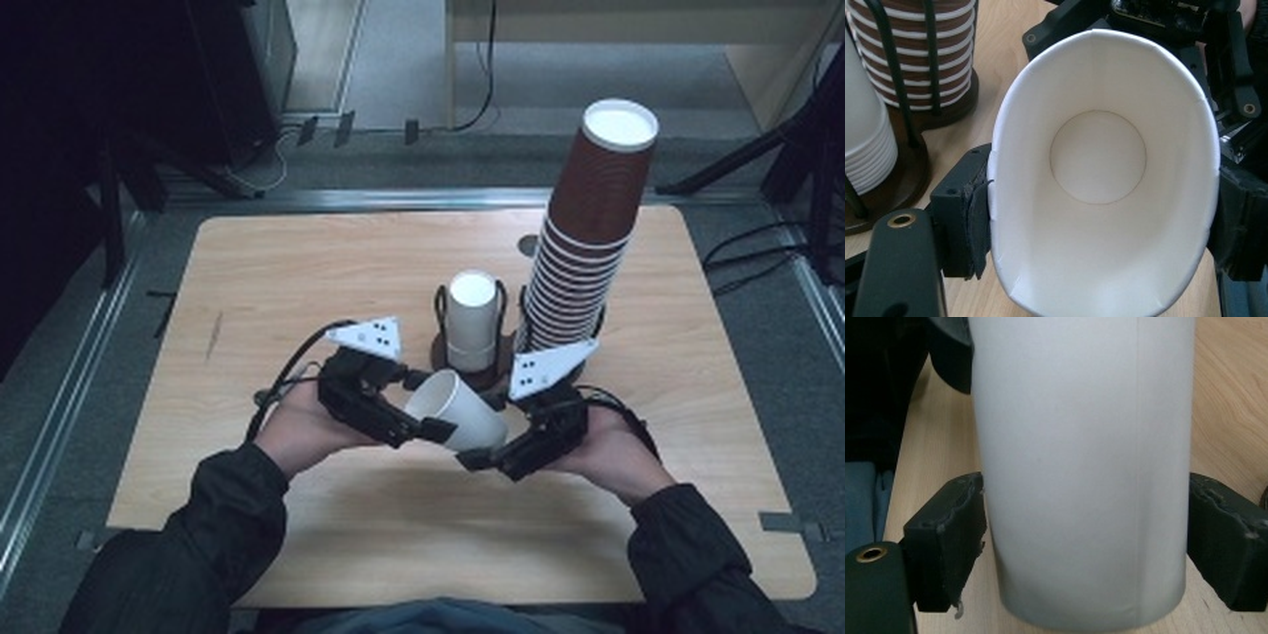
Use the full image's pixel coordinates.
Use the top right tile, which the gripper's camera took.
Which is farther out, point (1033, 191) or point (1063, 130)?

point (1063, 130)

Of the cup at pixel (1097, 164) and point (1125, 46), which lies nearer to the camera?

point (1125, 46)

Need depth of point (1160, 233) from the camera. [millimetres] Leave out the unit.

92

Find the depth of point (1198, 238). [millimetres] Leave out the unit.

78

Measure point (1164, 72) to the cup at pixel (1097, 164), straight line. [millimetres] Leave out the unit.

63

